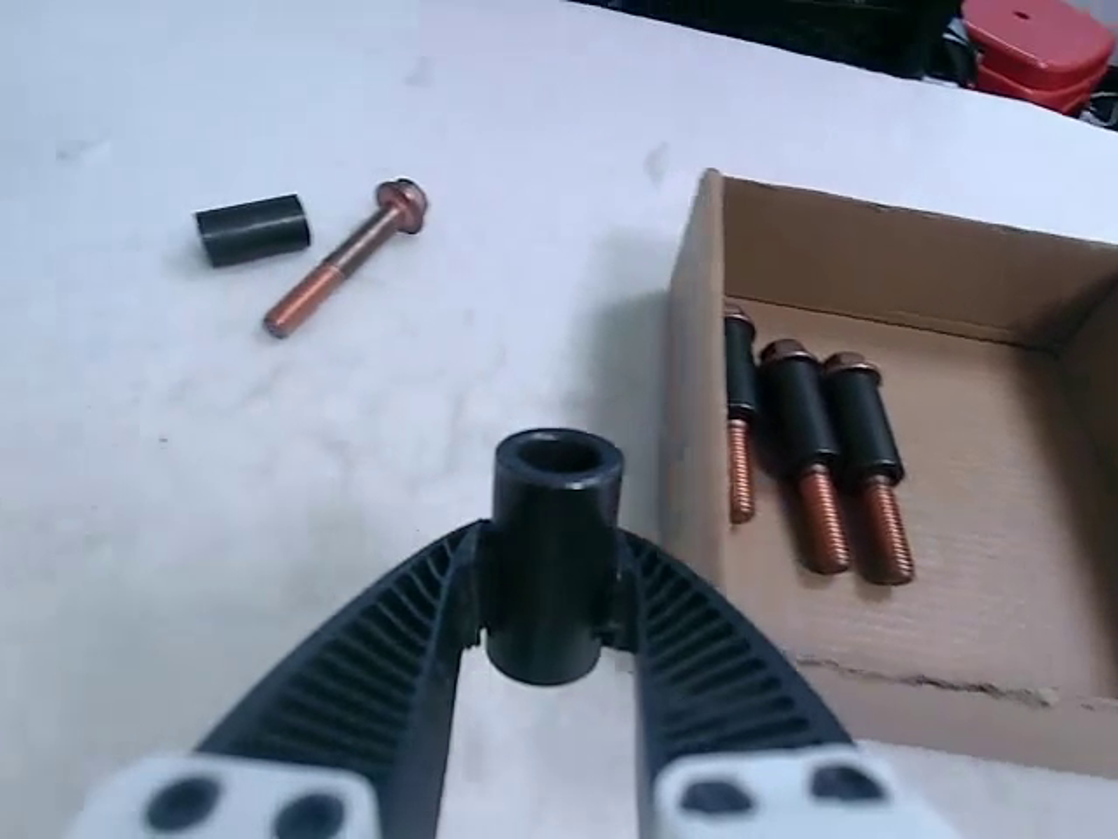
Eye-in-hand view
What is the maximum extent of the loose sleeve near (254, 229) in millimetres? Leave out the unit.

35

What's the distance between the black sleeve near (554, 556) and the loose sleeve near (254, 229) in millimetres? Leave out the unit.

206

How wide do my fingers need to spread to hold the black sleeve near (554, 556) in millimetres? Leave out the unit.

20

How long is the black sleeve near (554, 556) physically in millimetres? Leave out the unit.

43

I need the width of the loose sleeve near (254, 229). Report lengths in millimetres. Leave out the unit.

19

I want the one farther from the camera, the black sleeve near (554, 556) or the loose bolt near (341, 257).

loose bolt

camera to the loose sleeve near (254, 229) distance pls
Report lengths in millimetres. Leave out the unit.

273

